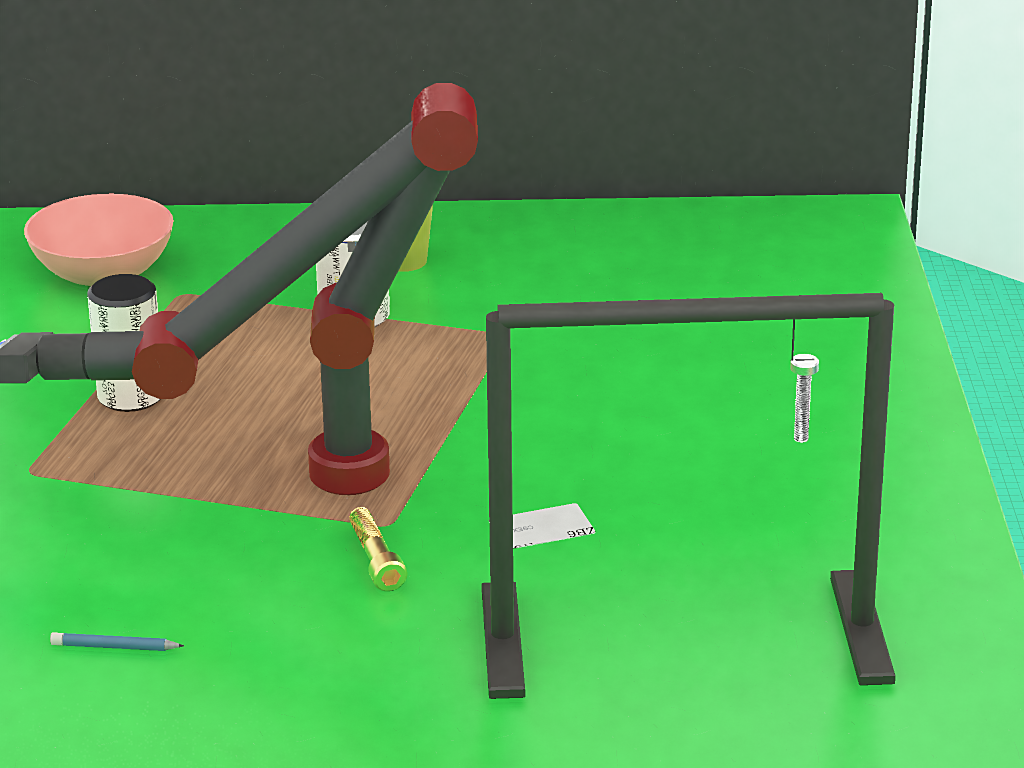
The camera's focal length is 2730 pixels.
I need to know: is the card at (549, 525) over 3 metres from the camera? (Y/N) N
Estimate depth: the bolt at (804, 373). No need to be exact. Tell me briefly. The bolt at (804, 373) is at a depth of 2.2 metres.
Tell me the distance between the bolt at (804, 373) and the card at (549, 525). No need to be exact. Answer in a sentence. A straight line from the bolt at (804, 373) to the card at (549, 525) would be 0.4 metres long.
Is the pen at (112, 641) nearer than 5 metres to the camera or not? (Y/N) Y
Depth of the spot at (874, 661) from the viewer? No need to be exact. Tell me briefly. The spot at (874, 661) sits 2.3 metres from the camera.
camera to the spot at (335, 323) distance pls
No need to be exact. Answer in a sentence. The estimated depth of the spot at (335, 323) from the camera is 2.4 metres.
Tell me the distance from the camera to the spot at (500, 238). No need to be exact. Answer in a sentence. The distance from the camera to the spot at (500, 238) is 3.0 metres.
